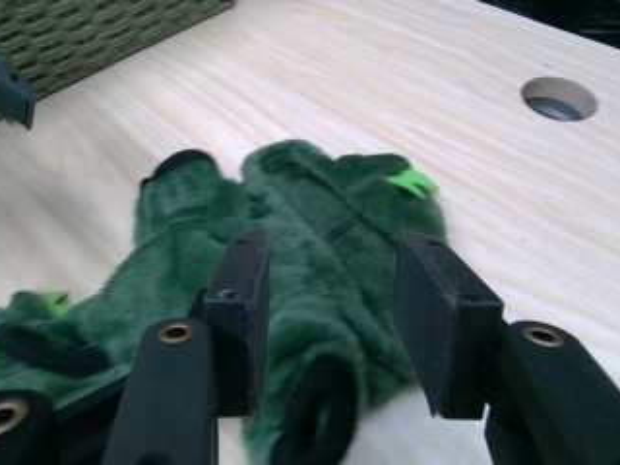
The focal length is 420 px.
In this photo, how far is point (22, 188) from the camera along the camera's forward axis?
266 mm

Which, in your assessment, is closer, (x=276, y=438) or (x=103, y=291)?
(x=276, y=438)

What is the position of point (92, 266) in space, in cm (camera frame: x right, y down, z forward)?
(-12.3, 1.9, 23.1)

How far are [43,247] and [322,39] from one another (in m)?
0.27

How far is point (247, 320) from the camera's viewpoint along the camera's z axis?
72 mm

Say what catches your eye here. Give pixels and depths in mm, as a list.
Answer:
- plush garment (318, 212): 223 mm

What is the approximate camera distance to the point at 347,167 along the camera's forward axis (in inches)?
8.25

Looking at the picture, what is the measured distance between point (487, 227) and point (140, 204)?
7.49 inches

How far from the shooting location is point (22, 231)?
0.25m

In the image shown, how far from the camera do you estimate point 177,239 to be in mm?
190

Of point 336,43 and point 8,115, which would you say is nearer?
point 8,115

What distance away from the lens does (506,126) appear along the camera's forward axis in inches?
11.24

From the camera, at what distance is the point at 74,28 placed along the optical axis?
308 millimetres

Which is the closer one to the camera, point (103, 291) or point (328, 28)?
point (103, 291)

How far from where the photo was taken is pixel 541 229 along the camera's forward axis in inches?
9.34

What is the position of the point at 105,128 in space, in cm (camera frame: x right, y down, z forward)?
(-14.8, -7.5, 29.7)

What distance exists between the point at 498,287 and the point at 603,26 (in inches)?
63.46

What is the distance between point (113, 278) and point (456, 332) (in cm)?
15.1
